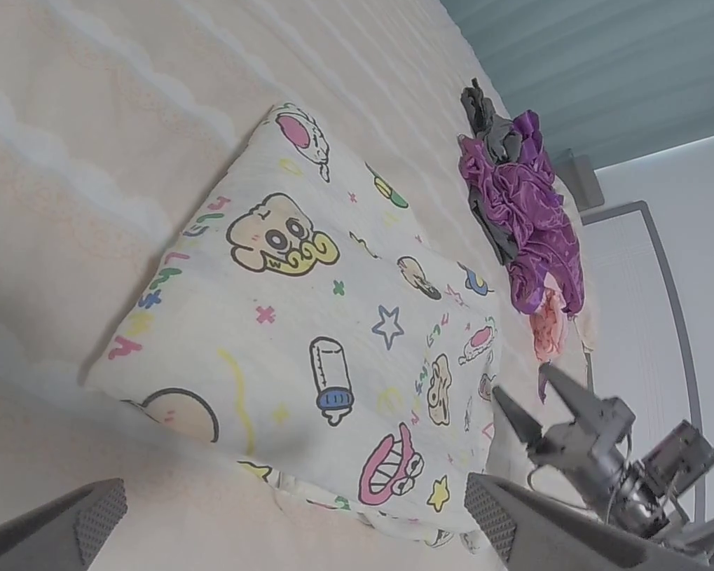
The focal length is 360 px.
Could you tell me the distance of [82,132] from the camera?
0.122 meters

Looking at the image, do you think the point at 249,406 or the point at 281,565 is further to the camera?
the point at 281,565

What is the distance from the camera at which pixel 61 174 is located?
11.1 cm

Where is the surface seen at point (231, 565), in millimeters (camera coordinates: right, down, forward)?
(-50, 120, 124)

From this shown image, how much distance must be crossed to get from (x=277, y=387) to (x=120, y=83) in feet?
0.529

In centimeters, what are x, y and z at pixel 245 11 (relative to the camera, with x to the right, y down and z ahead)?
(-7.6, -21.0, 23.0)

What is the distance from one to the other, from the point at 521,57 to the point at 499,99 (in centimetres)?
39.7

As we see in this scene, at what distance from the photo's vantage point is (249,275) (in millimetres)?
133

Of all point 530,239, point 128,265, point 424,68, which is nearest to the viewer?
point 128,265

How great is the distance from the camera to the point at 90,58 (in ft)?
0.424

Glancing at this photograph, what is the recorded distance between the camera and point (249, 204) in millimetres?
151

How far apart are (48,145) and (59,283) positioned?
59 mm

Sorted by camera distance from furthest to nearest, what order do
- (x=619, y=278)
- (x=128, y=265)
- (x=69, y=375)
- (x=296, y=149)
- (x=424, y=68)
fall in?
(x=619, y=278), (x=424, y=68), (x=296, y=149), (x=128, y=265), (x=69, y=375)

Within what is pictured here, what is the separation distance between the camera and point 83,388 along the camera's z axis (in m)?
0.100

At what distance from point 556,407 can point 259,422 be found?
0.820 metres

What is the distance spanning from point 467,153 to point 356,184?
1.281 feet

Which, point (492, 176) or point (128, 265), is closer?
point (128, 265)

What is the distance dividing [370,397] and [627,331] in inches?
68.34

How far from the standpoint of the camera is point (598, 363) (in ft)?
4.728

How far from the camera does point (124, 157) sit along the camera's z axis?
0.136 meters

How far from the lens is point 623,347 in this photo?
1405mm

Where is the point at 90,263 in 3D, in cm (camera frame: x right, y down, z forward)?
(-9.9, -1.0, 11.4)

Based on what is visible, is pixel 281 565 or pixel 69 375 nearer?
pixel 69 375
